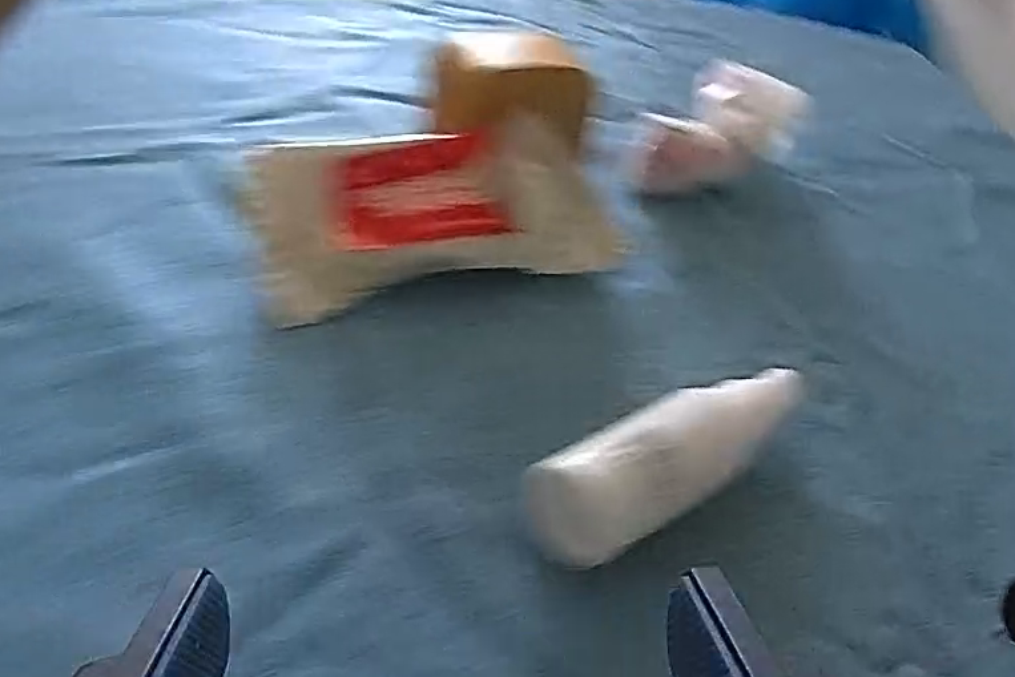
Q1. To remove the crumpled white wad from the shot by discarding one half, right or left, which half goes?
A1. right

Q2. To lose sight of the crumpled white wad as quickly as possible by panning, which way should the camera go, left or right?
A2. left

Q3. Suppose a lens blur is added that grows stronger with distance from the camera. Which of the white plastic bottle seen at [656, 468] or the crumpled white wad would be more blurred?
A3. the crumpled white wad

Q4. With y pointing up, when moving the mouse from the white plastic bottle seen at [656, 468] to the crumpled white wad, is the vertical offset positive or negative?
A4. positive

